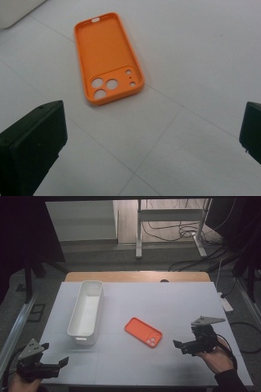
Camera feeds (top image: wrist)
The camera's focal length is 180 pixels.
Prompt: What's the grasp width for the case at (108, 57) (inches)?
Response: 3.1in or so.

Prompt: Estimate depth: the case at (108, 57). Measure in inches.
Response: 10.0in from the camera.

